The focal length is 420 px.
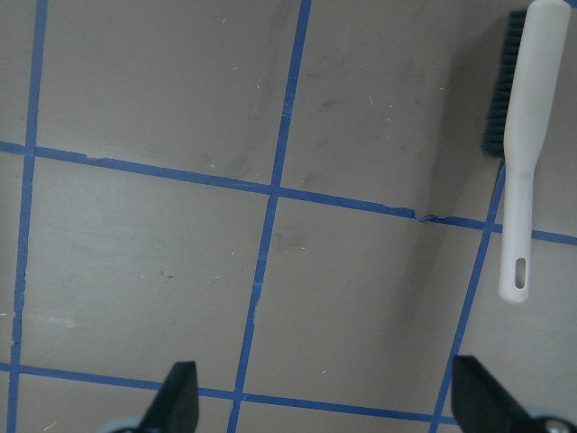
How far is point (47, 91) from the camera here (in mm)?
401

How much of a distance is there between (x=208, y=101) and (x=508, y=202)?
0.301 meters

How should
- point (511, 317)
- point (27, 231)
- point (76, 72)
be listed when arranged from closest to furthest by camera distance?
point (76, 72)
point (27, 231)
point (511, 317)

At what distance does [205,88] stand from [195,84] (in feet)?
0.034

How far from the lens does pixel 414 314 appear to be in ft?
1.548

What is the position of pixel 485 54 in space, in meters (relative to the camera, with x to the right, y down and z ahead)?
(0.197, -0.165, 0.421)

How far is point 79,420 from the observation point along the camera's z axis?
0.472 m

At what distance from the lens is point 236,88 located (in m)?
0.412

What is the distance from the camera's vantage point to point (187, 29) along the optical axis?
39.8 cm

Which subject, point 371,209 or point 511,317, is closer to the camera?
point 371,209

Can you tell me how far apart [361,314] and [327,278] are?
58 mm

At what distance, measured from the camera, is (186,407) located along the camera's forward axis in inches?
5.14

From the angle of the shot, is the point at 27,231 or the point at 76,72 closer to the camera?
the point at 76,72

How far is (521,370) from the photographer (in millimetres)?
496

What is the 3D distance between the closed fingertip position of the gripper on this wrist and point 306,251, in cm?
29.0

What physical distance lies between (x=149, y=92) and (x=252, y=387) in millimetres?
337

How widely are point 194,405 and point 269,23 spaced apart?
362 mm

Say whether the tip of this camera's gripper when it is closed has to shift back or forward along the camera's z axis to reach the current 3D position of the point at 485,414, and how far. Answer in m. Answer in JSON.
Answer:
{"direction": "back", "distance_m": 0.040}

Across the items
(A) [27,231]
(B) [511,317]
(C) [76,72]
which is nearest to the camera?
(C) [76,72]

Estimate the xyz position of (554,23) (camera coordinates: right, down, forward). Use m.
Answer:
(0.234, -0.172, 0.367)

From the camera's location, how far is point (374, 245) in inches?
17.83

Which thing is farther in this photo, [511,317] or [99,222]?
[511,317]

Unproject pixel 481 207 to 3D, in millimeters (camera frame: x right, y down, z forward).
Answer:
(208, -12, 452)

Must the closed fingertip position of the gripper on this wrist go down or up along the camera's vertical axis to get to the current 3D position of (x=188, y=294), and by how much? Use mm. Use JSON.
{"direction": "down", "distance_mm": 25}

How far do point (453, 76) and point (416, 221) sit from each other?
0.501ft

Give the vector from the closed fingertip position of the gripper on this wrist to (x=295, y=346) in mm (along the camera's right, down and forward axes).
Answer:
(-6, 87, 310)

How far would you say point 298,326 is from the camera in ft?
1.528
